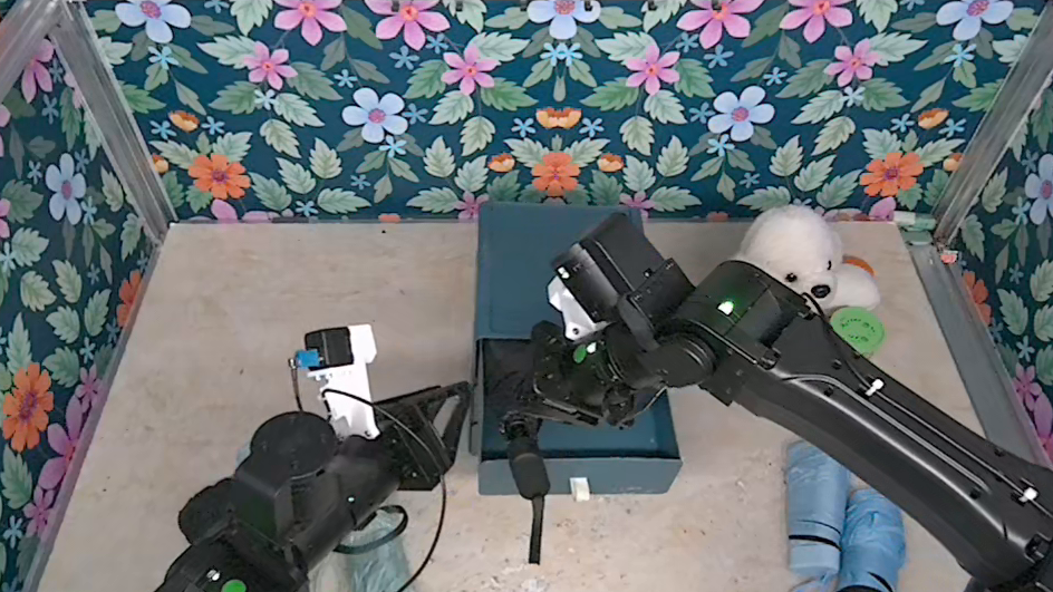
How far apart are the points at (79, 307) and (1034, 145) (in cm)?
126.4
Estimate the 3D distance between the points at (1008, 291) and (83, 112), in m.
1.258
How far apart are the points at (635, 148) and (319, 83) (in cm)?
44.5
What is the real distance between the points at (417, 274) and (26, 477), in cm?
54.4
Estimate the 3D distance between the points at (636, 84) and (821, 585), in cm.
65.0
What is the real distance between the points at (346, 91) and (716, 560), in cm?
74.2
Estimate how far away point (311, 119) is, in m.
1.120
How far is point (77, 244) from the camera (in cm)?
105.5
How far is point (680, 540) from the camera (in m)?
0.918
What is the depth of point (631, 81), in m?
1.078
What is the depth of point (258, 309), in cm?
112.6
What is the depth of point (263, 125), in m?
1.129
